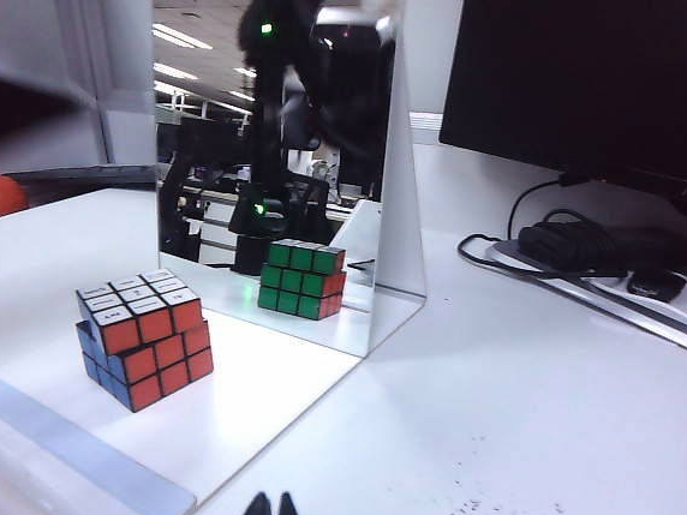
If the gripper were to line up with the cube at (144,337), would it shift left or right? I'd say left.
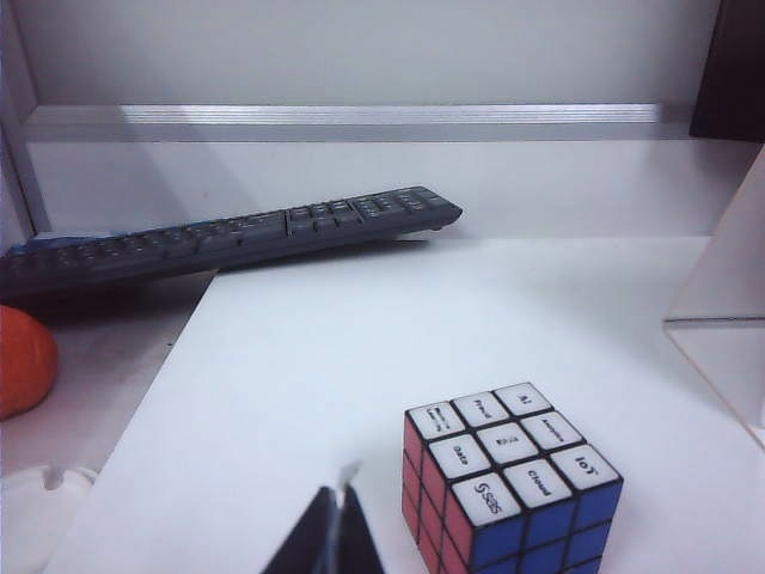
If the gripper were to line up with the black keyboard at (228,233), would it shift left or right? I'd say left.
